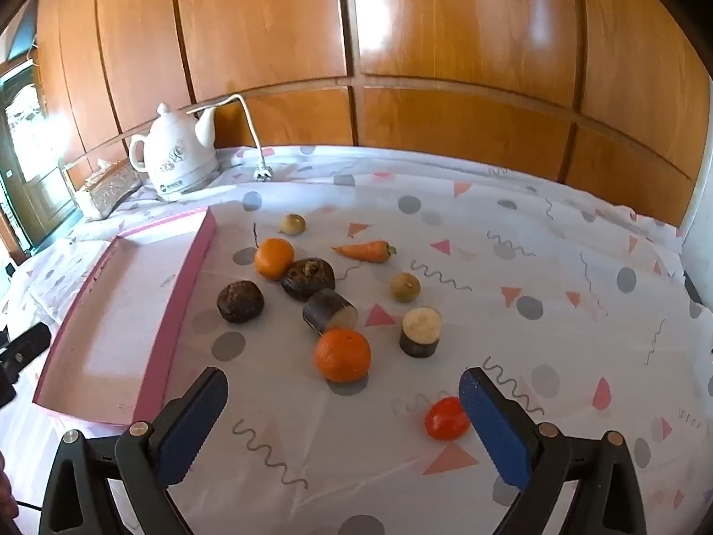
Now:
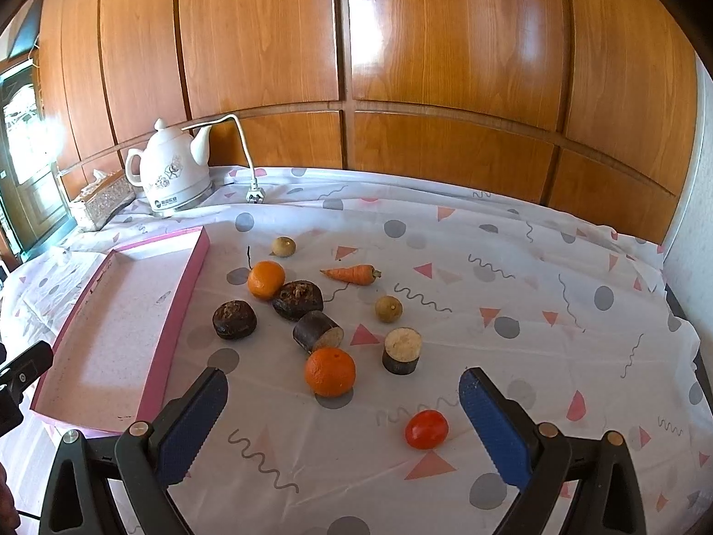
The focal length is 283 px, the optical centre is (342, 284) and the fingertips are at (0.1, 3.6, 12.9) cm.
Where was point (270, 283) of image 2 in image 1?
[278, 261]
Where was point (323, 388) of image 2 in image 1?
[335, 373]
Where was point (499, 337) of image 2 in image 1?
[522, 318]
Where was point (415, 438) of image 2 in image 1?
[436, 428]
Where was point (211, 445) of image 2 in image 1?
[213, 439]
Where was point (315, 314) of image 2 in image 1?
[327, 292]
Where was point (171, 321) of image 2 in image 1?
[174, 305]
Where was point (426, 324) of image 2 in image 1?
[446, 303]
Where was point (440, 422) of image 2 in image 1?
[461, 412]
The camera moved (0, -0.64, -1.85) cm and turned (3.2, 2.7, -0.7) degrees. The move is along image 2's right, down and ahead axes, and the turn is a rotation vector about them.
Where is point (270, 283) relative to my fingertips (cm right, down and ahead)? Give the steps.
Match in image 1: (278, 261)
Lens distortion: small
With the camera's turn undone = (278, 261) rotated by (-3.2, -2.7, 0.7) degrees = (264, 276)
Disparity in y = 276 - 283 = -7 px, too small to triangulate
Estimated depth: about 27.5 cm
Right of the camera = (x - centre x) * depth / focal length = (270 - 342) * 27.5 / 283 = -7.0 cm
Down from the camera = (y - centre y) * depth / focal length = (283 - 284) * 27.5 / 283 = -0.1 cm
Offset = (right, down, depth) - fingertips = (-7.0, -0.1, 27.5) - (0.1, 3.6, 12.9) = (-7.1, -3.7, 14.6) cm
Between the fingers? no
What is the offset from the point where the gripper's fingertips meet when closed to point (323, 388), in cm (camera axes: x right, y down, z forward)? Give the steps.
Match in image 1: (335, 373)
Lens distortion: small
With the camera's turn undone = (335, 373) rotated by (-3.2, -2.7, 0.7) degrees = (320, 391)
Disparity in x = 320 - 323 = -3 px, too small to triangulate
Estimated depth: about 19.6 cm
Right of the camera: about -1.4 cm
Down from the camera: about 7.6 cm
Offset = (right, down, depth) - fingertips = (-1.4, 7.6, 19.6) - (0.1, 3.6, 12.9) = (-1.5, 4.0, 6.7) cm
Between the fingers? no
